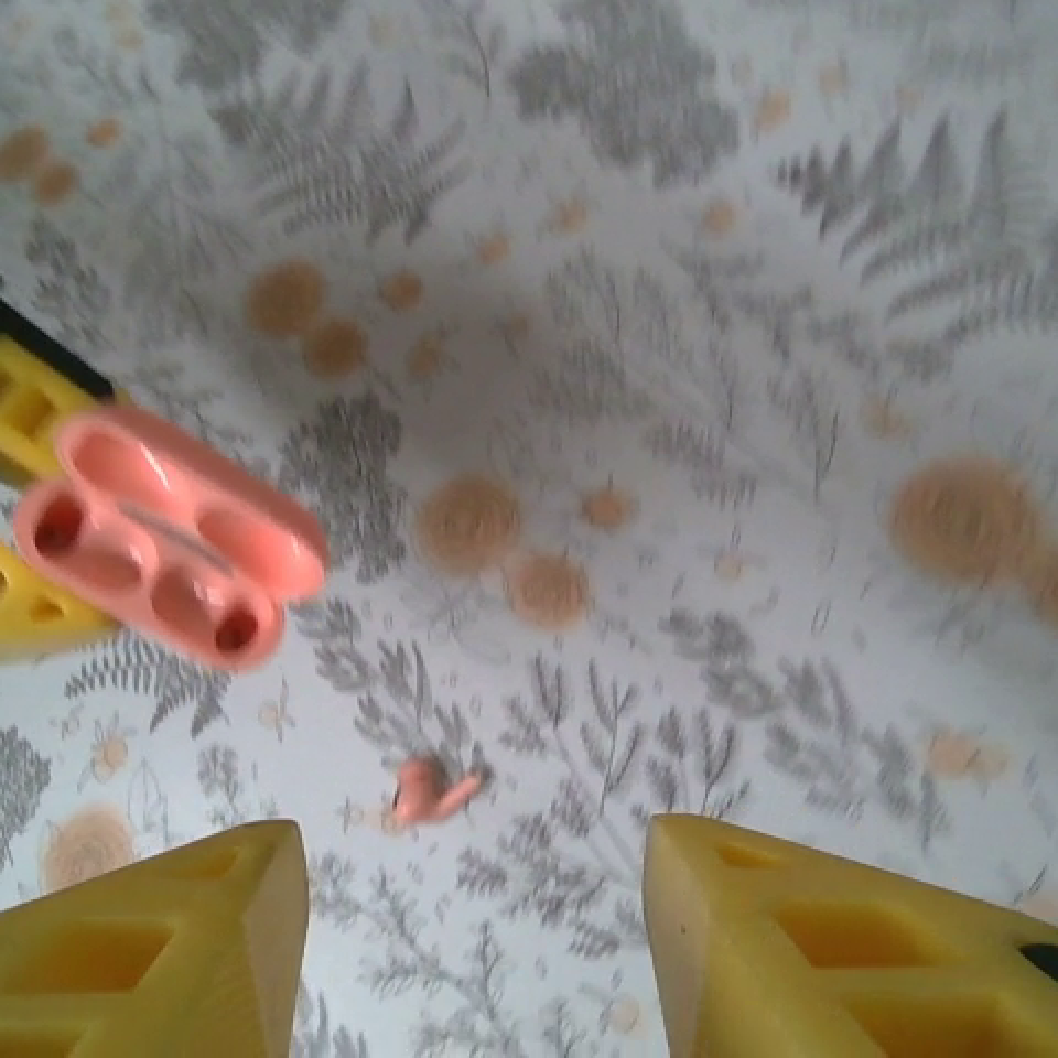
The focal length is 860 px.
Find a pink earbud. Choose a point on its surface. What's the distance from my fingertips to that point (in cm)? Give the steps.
Where the fingertips would meet: at (475, 856), depth ≈ 9.3 cm
Pink earbud: at (433, 790), depth ≈ 30.2 cm
Forward = object depth − fingertip depth = 30.2 − 9.3 = 20.9 cm
Right of the fingertips ≈ -1.2 cm
Down from the fingertips ≈ 5.6 cm
Straight-line distance = √(forward² + right² + down²) = √(20.9² + (-1.2)² + 5.6²) = 21.7 cm
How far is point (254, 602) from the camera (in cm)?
18.8
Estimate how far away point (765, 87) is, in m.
0.37
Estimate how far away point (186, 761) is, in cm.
33.1
